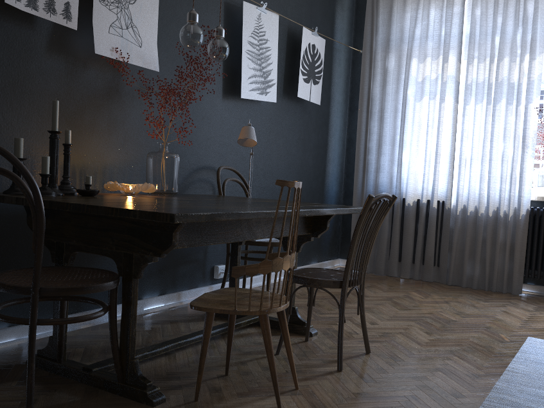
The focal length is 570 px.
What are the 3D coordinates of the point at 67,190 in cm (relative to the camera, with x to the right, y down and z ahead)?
(-91, -6, 258)

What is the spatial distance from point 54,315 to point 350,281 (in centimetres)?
130

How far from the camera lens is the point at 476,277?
483 centimetres

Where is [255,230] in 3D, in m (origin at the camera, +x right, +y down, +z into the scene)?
(-0.07, 0.12, 2.64)

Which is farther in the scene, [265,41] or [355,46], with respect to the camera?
[355,46]

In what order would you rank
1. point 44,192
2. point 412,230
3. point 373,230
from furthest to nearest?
1. point 412,230
2. point 373,230
3. point 44,192

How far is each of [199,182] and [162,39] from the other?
3.09 feet

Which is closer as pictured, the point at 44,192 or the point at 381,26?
the point at 44,192

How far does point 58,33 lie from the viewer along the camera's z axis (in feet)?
9.35

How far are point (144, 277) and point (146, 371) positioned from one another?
42.6 inches

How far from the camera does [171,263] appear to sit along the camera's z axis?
12.0 ft

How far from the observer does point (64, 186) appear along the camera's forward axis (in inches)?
102

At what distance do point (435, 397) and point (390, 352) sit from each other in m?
0.60

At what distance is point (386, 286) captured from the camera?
4.78 m

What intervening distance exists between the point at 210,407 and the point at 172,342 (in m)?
0.63

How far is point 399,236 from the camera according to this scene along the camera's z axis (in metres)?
5.26

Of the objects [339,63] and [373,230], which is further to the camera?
[339,63]

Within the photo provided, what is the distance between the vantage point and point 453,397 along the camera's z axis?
2.30 metres

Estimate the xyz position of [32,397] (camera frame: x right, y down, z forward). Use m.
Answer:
(-0.78, 0.63, 1.88)

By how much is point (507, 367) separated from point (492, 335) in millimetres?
645

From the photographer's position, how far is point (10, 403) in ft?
6.72

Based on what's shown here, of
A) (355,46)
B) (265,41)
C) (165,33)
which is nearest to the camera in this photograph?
(165,33)

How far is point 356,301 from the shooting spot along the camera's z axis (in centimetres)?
411
